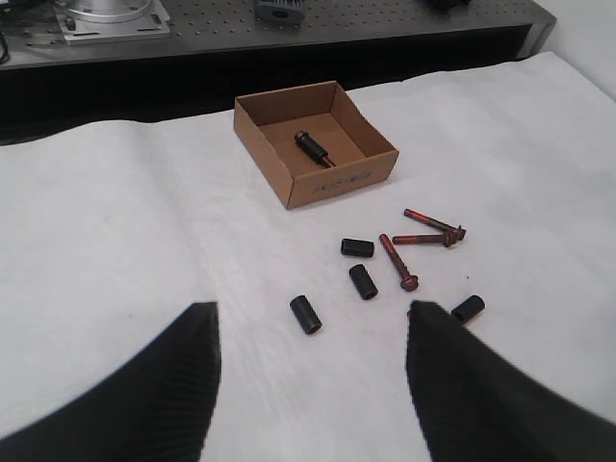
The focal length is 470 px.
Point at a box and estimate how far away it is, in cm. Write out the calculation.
Position in the image: (268, 119)
Opposite edges: (252, 156), (368, 123)
Apparent size = sqrt((368 - 252)^2 + (156 - 123)^2) = 121 px
Actual size ≈ 15.3 cm
Distance from the camera = focal length * actual size / apparent size = 470 * 15.3 / 121 = 59.4 cm
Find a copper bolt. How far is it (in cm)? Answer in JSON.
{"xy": [448, 240], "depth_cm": 53.1}
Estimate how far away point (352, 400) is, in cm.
40.4
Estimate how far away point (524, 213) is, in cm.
60.1
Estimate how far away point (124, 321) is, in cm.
40.8
